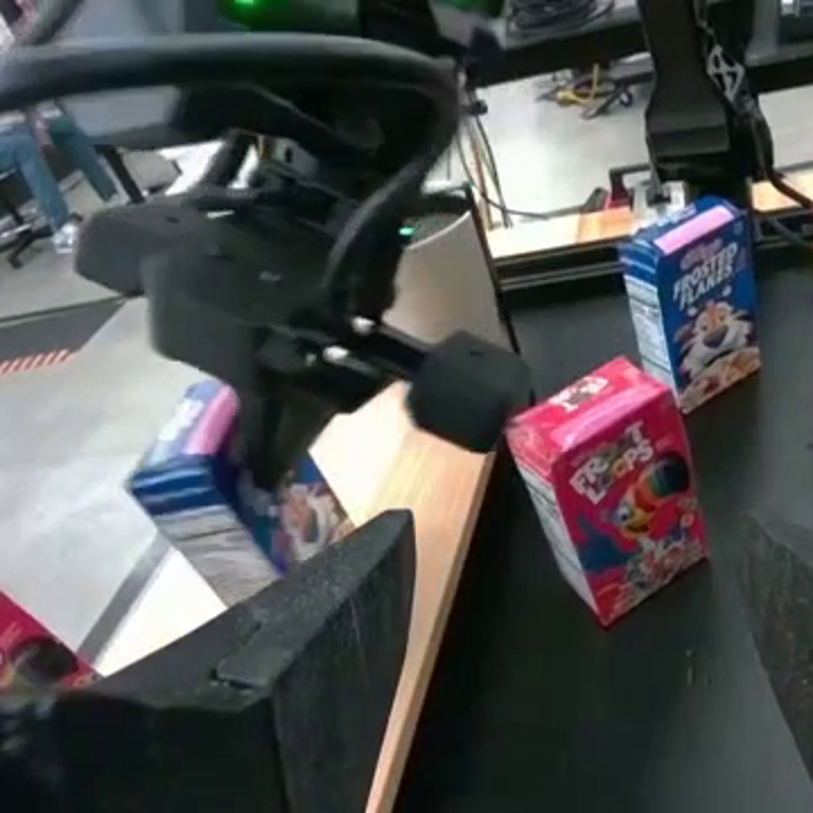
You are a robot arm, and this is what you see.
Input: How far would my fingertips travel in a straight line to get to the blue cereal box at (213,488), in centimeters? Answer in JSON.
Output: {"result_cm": 24.3}
